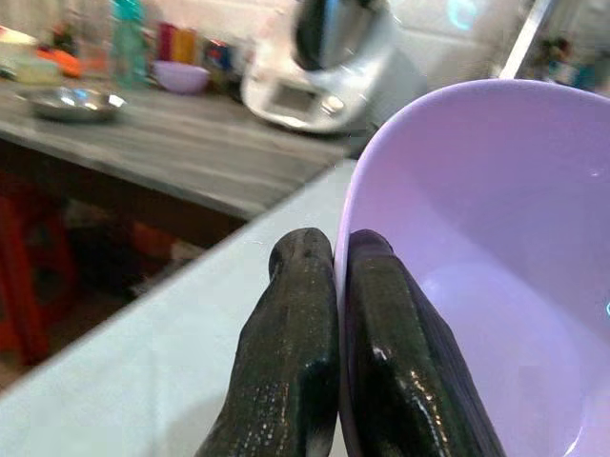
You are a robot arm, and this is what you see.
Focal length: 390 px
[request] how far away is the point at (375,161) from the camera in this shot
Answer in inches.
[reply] about 3.8in
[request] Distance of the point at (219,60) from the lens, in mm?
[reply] about 1053mm
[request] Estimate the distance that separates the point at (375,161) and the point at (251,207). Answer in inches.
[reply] about 13.5in
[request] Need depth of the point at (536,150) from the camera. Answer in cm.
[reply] about 13.0cm
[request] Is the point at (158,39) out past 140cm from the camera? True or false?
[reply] false
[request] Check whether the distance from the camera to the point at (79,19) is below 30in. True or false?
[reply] false
